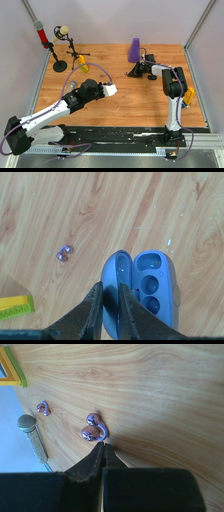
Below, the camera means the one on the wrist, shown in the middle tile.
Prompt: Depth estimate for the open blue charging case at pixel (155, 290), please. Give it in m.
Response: approximately 0.156 m

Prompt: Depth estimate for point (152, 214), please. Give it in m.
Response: approximately 0.320 m

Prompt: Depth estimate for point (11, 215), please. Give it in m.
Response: approximately 0.483 m

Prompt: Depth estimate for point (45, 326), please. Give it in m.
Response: approximately 0.409 m

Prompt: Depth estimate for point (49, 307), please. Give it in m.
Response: approximately 0.408 m

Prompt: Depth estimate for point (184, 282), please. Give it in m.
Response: approximately 0.290 m

